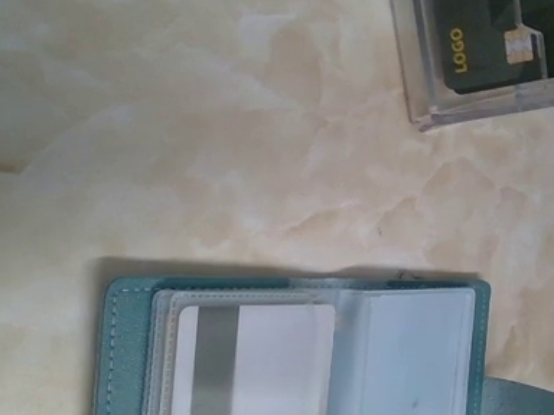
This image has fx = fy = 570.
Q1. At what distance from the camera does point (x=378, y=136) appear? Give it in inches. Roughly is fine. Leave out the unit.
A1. 8

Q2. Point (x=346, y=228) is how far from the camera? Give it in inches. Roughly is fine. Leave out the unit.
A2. 8

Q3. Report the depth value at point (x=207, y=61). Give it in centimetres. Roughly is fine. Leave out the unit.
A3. 17

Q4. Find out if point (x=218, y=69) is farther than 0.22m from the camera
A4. nope

